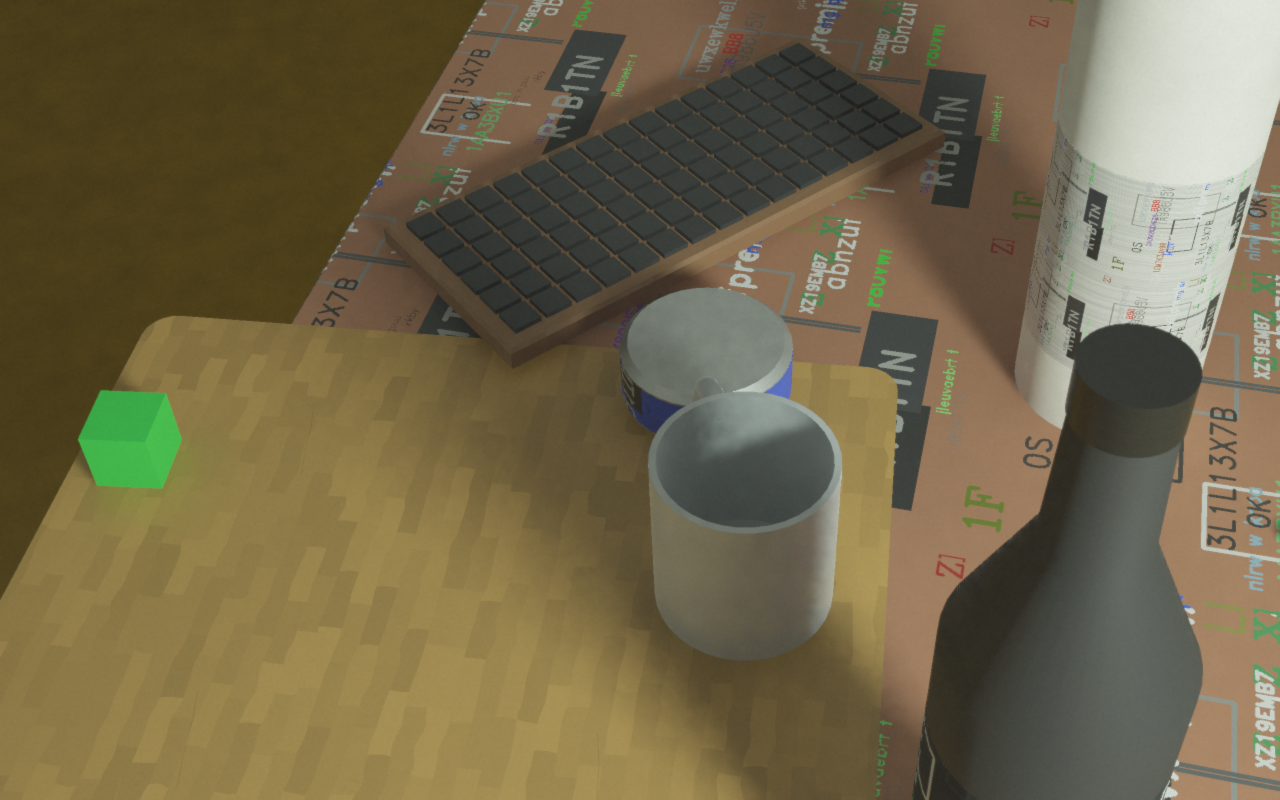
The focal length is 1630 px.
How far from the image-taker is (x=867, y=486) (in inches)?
30.36

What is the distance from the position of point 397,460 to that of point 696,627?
7.30 inches

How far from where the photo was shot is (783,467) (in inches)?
28.40

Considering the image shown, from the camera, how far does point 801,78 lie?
982 mm

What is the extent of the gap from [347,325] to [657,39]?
0.314 meters

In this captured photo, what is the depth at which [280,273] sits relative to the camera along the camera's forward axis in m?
2.111

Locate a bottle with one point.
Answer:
(1077, 606)

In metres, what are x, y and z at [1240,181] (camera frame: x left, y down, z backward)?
(-0.252, -0.092, -0.685)

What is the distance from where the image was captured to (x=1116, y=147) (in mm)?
675

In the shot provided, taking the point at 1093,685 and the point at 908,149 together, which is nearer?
the point at 1093,685

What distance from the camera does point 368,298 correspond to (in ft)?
2.891

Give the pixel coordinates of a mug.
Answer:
(744, 486)

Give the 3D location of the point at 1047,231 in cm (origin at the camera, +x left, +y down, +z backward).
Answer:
(-18.5, -7.7, -74.0)

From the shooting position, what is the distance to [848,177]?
917 mm

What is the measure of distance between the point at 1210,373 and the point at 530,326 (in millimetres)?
344

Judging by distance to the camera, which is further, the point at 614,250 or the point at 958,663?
the point at 614,250

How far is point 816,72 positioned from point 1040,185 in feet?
0.507

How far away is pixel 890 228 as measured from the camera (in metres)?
0.906

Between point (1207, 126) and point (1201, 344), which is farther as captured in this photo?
point (1201, 344)
